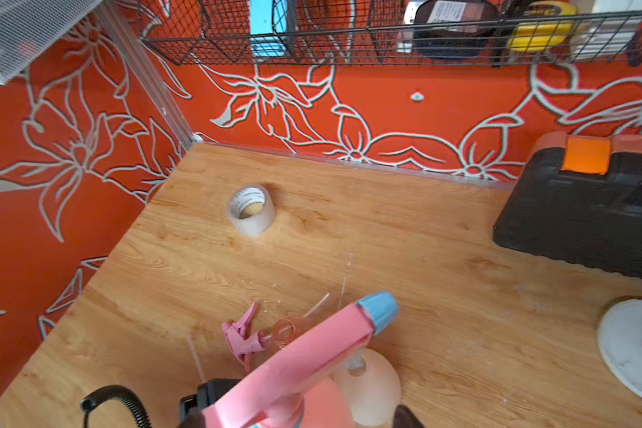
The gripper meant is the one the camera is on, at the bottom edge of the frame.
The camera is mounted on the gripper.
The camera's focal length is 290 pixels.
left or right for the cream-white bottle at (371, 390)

right

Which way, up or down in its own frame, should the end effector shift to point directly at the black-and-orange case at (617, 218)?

down

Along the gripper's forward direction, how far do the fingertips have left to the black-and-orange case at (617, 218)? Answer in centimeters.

24.6

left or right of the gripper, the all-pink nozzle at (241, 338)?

left

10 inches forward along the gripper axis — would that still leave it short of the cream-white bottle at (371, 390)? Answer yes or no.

No

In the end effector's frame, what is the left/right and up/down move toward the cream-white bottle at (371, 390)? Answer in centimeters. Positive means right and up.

7.2, -16.6

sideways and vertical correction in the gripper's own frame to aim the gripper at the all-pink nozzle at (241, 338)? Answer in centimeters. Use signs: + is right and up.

-10.1, -24.5

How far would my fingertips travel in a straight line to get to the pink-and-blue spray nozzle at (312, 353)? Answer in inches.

1.0

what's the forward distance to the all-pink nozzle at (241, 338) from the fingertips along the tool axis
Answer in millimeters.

316

